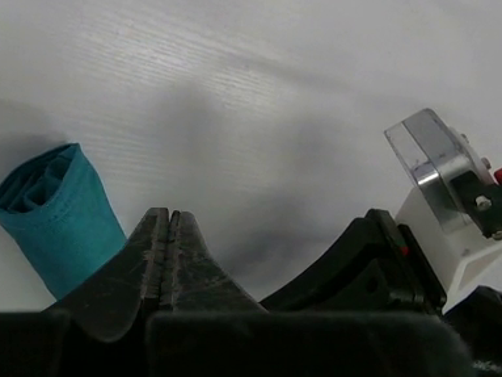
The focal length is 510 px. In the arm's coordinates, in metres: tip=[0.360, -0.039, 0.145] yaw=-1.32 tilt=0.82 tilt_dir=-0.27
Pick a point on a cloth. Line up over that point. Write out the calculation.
Cloth: pixel (49, 204)
Where the gripper would land: (67, 154)
Offset right in the picture ≈ -0.016 m
Offset up in the picture ≈ -0.017 m
Picture right, in the arm's axes = (cos(yaw), sin(yaw)) = (cos(-1.32), sin(-1.32)) = (0.248, -0.969)
Picture up, in the arm's axes = (-sin(yaw), cos(yaw)) = (0.969, 0.248)
Move = offset right × picture right + offset up × picture up = -0.016 × (0.248, -0.969) + (-0.017) × (0.969, 0.248) = (-0.020, 0.011) m
Target = tip + move = (0.360, -0.039) + (-0.020, 0.011) = (0.340, -0.028) m
Distance to move = √((-0.020)² + 0.011²) = 0.023 m
Already lined up (within 0.02 m)? 0.023 ≥ 0.02, so no
